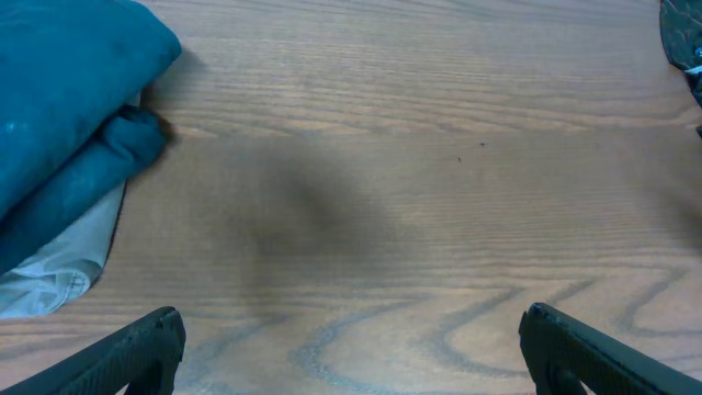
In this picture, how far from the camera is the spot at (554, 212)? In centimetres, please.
Around 38.0 cm.
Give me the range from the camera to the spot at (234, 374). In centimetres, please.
Its depth is about 27.6 cm.
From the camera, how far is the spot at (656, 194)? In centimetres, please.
Around 41.0 cm.
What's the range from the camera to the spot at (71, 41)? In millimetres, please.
Approximately 247 mm.
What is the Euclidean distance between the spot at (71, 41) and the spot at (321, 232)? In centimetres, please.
Somewhere around 23.7 cm.
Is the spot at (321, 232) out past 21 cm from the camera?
Yes
